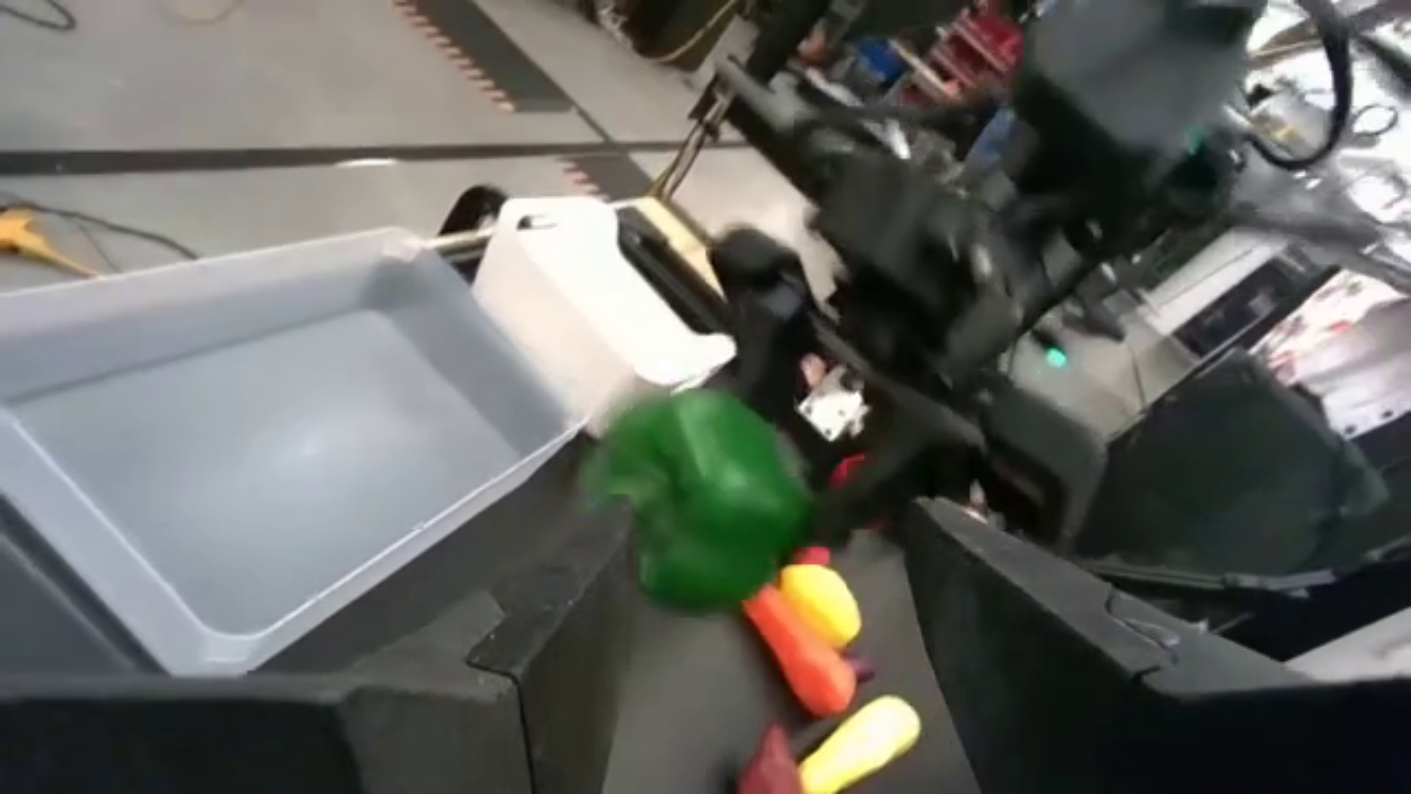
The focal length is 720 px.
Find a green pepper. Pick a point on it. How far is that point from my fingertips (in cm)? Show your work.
Where the fingertips would meet: at (777, 529), depth ≈ 11.0 cm
Green pepper: at (688, 455), depth ≈ 24.4 cm
Ahead = object depth − fingertip depth = 24.4 − 11.0 = 13.4 cm
Right of the fingertips ≈ -1.8 cm
Down from the fingertips ≈ -0.2 cm
Straight-line distance = √(ahead² + right² + down²) = √(13.4² + (-1.8)² + (-0.2)²) = 13.5 cm
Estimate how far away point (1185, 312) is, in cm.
495.4
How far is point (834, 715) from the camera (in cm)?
51.8
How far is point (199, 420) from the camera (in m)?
0.380
